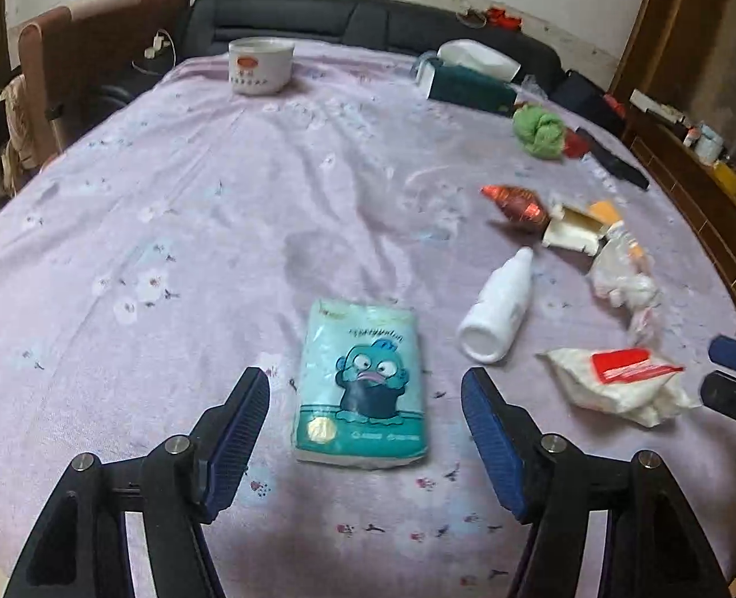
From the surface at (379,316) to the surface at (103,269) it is 6.8 in.
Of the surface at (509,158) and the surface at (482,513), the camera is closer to the surface at (482,513).
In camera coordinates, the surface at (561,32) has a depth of 46.0 in.
